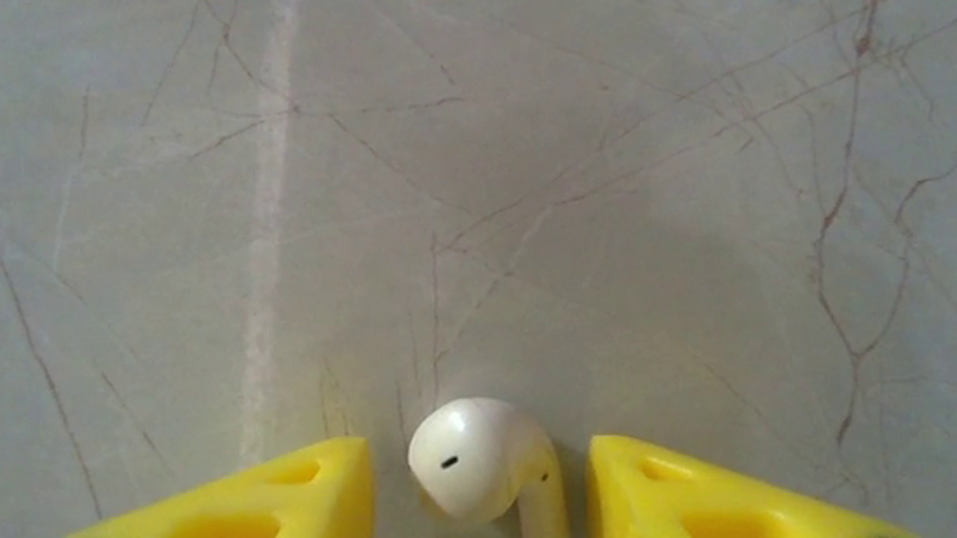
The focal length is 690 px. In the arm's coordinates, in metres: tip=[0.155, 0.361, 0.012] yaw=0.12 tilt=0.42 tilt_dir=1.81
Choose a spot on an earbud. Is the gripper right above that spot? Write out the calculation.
Earbud: pixel (481, 458)
Going straight down, the gripper lands at: (478, 474)
Gap right in the image ≈ 0.001 m
Gap up in the image ≈ 0.005 m
Image right, in the arm's axes = (cos(yaw), sin(yaw)) = (cos(0.12), sin(0.12)) = (0.993, 0.120)
Image up, in the arm's axes = (-sin(yaw), cos(yaw)) = (-0.120, 0.993)
Move = gap right * image right + gap up * image up = 0.001 * (0.993, 0.120) + 0.005 * (-0.120, 0.993) = (0.000, 0.005) m
New position = tip + move = (0.155, 0.361) + (0.000, 0.005) = (0.155, 0.366) m
Length of the move = sqrt(0.000^2 + 0.005^2) = 0.005 m
Lined up (within 0.02 m)? 0.005 < 0.02, so yes
